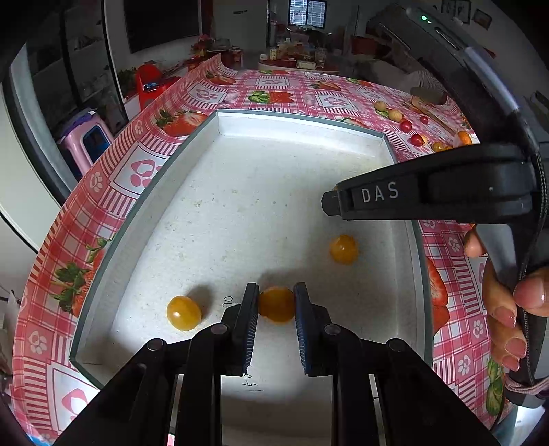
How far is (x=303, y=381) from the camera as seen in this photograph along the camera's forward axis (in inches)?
4.06

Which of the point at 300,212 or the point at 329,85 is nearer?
the point at 300,212

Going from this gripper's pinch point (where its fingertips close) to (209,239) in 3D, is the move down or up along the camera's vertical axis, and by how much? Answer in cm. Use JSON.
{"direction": "up", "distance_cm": 3.1}

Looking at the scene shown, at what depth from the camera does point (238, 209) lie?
0.17 metres

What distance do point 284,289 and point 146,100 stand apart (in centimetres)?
210.4

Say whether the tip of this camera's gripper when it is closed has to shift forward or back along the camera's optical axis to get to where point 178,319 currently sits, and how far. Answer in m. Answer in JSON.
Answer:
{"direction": "back", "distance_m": 0.027}

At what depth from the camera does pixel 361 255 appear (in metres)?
0.15

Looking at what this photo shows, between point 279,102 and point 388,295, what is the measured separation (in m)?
0.35

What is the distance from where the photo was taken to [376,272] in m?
0.14

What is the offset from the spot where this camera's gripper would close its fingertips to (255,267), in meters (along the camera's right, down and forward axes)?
(-0.014, -0.012, 0.014)

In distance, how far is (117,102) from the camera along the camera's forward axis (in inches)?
46.17

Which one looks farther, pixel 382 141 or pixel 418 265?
pixel 382 141

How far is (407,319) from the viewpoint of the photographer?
0.374 feet

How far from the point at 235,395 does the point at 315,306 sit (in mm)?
73

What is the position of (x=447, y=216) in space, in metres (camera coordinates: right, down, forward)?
(0.047, -0.005, 0.044)

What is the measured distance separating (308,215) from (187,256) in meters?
0.10

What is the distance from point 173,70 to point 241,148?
8.966ft

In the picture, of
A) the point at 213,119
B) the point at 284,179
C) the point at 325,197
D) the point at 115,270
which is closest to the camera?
the point at 115,270

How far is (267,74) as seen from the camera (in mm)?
454

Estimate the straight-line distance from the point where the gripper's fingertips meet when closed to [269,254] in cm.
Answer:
2.9

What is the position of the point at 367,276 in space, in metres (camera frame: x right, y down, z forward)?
(0.066, 0.031, 0.144)

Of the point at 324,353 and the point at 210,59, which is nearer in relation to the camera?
the point at 324,353

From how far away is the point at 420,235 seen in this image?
12.9 cm

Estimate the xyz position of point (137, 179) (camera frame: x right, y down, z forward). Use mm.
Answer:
(-149, -59, 186)

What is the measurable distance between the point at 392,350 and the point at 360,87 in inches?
24.16

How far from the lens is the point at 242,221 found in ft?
0.55

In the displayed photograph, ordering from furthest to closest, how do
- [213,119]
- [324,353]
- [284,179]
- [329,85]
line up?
[329,85] > [213,119] > [284,179] > [324,353]
